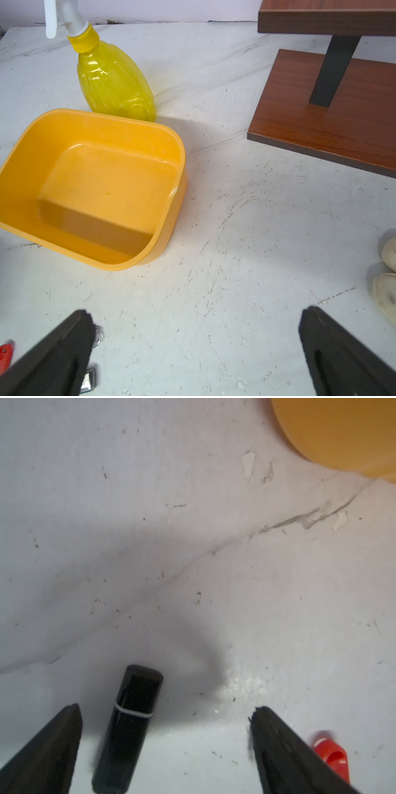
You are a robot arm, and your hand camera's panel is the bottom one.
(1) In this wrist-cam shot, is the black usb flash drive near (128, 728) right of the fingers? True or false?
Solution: False.
